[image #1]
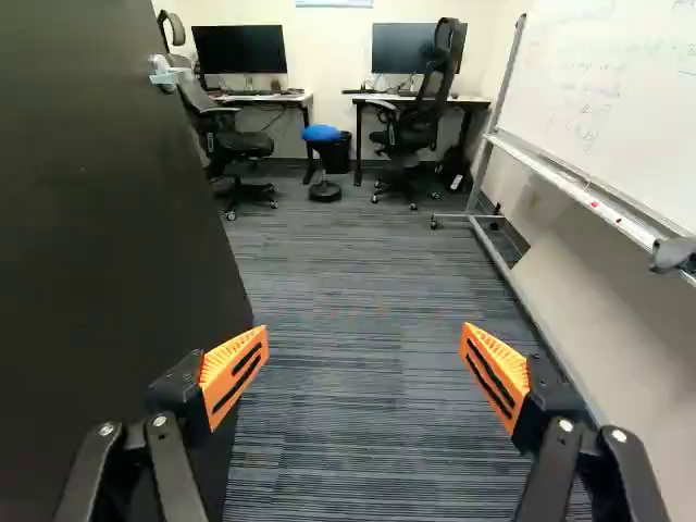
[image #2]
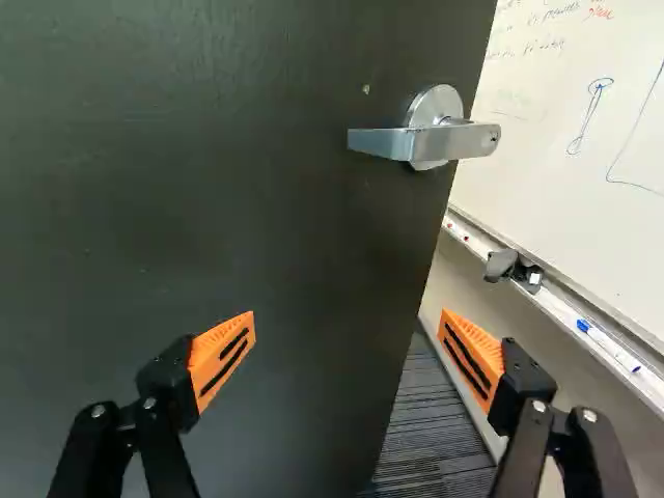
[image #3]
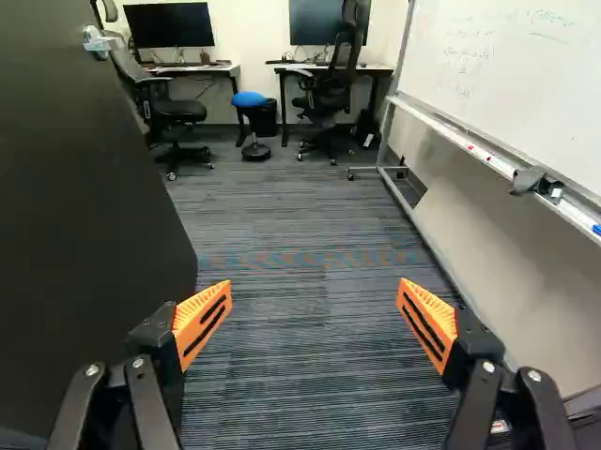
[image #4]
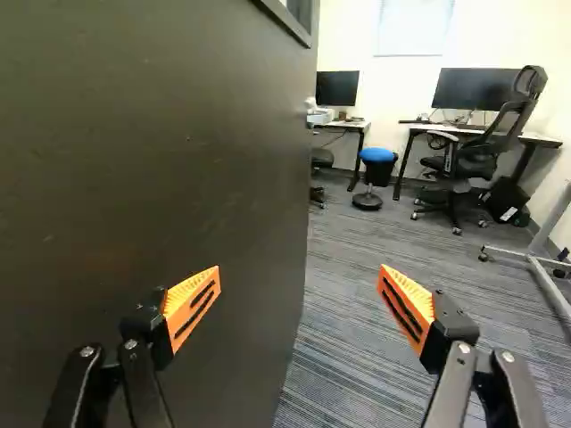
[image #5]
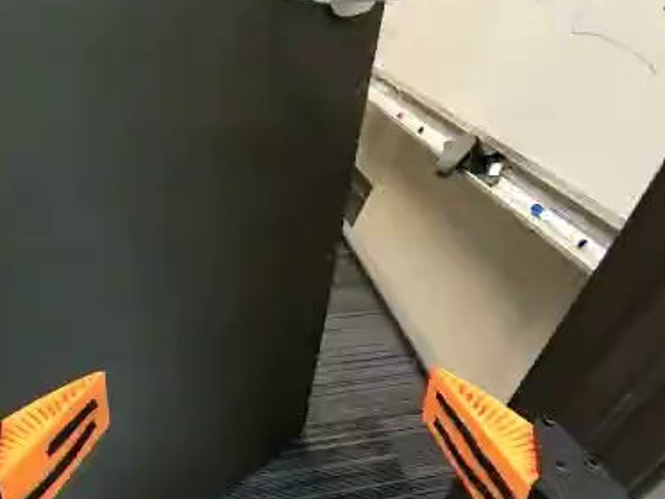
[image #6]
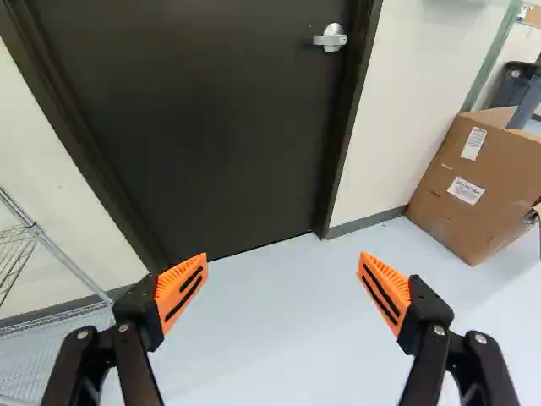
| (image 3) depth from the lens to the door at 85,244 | 0.46 m |
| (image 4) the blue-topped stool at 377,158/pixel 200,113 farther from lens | The blue-topped stool at 377,158 |
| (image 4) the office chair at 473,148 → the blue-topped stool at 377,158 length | 0.70 m |
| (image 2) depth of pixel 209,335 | 0.14 m |
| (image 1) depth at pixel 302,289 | 1.51 m |
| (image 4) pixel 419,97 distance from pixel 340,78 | 0.92 m |
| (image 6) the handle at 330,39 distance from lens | 0.64 m |
